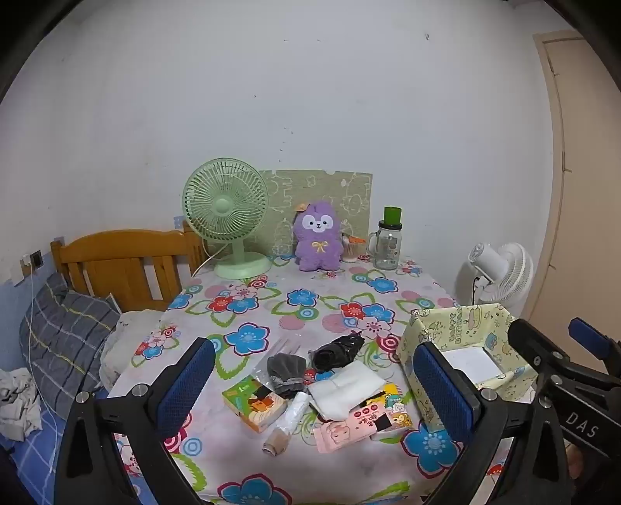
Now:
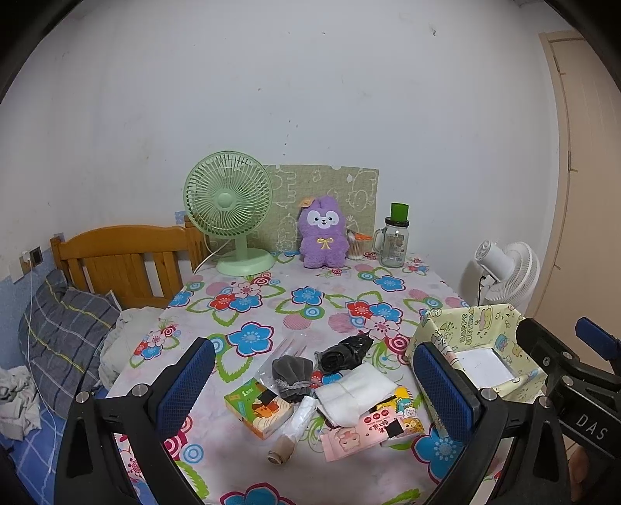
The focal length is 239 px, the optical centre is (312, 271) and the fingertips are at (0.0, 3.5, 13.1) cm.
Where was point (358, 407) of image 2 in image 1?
[348, 402]
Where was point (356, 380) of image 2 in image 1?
[346, 376]
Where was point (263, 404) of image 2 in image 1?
[259, 399]
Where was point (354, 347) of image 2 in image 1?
[346, 346]
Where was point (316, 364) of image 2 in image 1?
[309, 363]
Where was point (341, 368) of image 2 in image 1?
[333, 365]
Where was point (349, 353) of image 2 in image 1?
[341, 351]
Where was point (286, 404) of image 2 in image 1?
[280, 400]
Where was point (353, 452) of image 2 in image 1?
[344, 445]
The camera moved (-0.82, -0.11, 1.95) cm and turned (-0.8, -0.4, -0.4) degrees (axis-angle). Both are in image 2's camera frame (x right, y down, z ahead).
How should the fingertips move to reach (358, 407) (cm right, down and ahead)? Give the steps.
In image 1: (348, 402)
Lens distortion: too large to triangulate
Depth by eye ≈ 23.5 cm
Right of the camera ≈ 5.1 cm
Down from the camera ≈ 15.3 cm
From the fingertips = (right, down, depth) - fingertips = (5.1, 15.3, 23.5) - (0.0, 3.5, 13.1) = (5.1, 11.8, 10.4) cm
Between the fingers? no
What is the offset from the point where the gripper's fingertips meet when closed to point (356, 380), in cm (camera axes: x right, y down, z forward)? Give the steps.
In image 1: (346, 376)
Lens distortion: small
Without the rotation = (346, 376) rotated by (0.8, 0.4, 0.4) degrees = (347, 372)
Shift in x = 347 - 356 = -9 px, too small to triangulate
Depth by eye ≈ 27.4 cm
Right of the camera ≈ 5.4 cm
Down from the camera ≈ 13.6 cm
From the fingertips = (right, down, depth) - fingertips = (5.4, 13.6, 27.4) - (0.0, 3.5, 13.1) = (5.4, 10.1, 14.3) cm
Between the fingers? no
